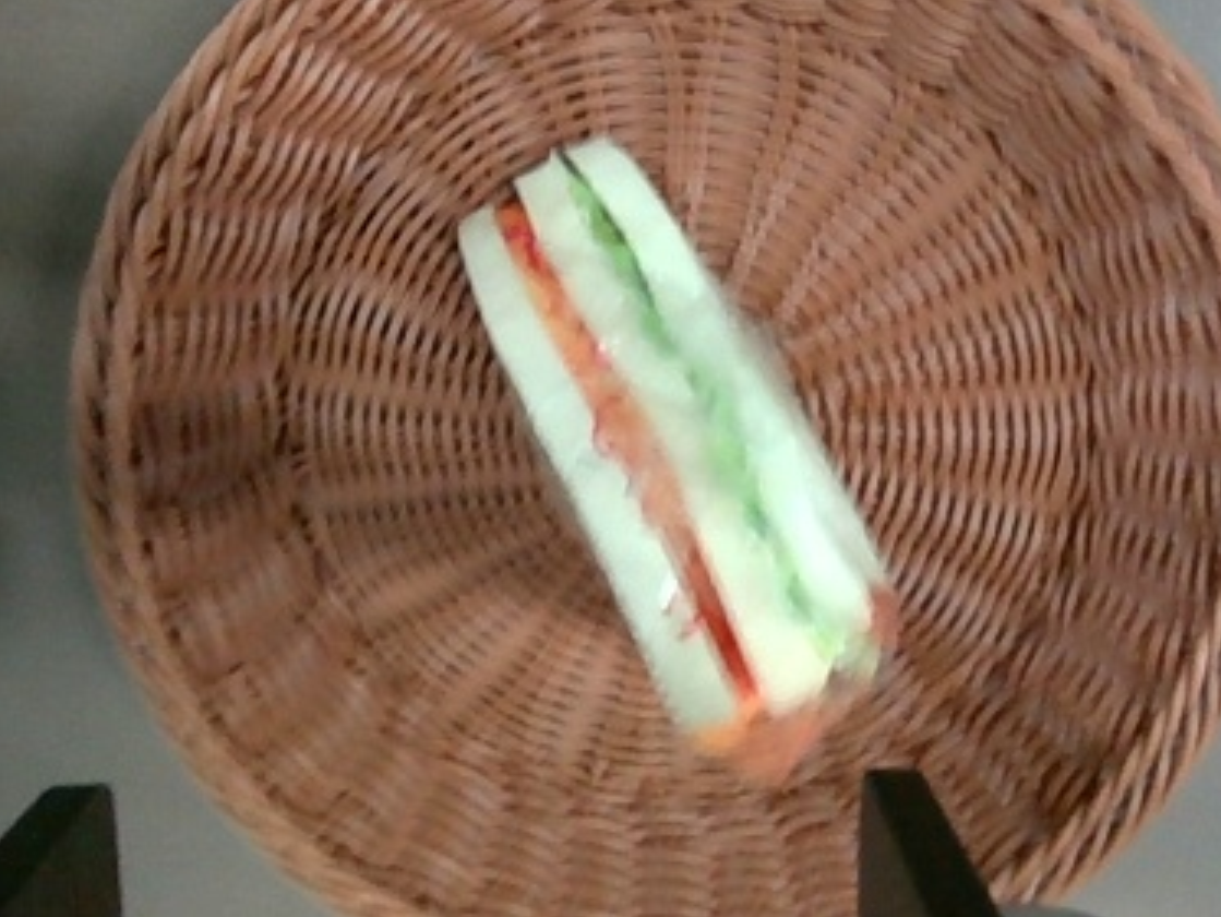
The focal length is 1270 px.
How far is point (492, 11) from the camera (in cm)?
31.6
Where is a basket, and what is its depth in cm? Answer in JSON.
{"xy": [276, 214], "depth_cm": 32.8}
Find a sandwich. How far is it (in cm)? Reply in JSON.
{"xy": [669, 453], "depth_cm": 25.6}
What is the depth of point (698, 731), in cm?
23.2
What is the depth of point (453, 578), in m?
0.349
